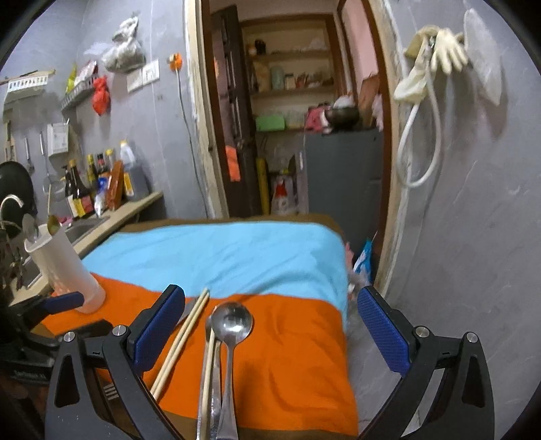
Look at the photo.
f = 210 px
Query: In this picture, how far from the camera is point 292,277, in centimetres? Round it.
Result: ~25 centimetres
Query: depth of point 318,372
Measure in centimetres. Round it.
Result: ~15 centimetres
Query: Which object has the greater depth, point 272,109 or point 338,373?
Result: point 272,109
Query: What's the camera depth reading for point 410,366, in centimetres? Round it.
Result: ~5 centimetres
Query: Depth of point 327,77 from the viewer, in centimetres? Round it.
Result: ~152 centimetres
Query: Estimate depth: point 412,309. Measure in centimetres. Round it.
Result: ~72 centimetres
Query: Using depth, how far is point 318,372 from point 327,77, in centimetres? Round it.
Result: ~211 centimetres
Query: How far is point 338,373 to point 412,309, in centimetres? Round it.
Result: ~85 centimetres
